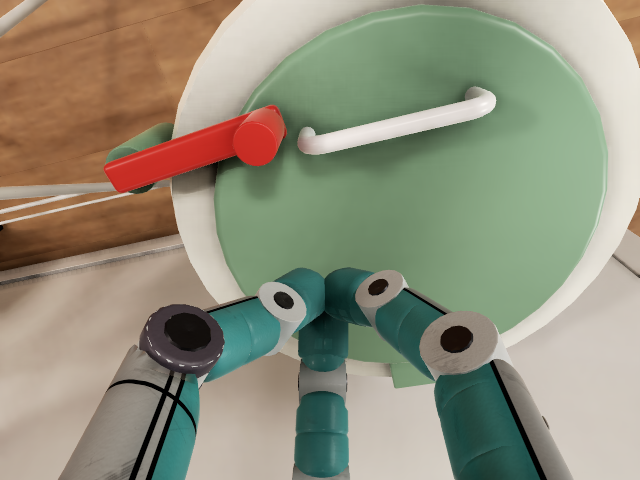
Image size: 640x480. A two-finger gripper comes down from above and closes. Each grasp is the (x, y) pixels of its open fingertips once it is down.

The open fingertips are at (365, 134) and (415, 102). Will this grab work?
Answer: No

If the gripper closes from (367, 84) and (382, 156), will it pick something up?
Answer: Yes

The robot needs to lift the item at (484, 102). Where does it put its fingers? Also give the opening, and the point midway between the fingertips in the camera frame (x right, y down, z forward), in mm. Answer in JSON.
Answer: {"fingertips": [[385, 89], [394, 146]], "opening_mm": 33, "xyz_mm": [41, -70, 219]}

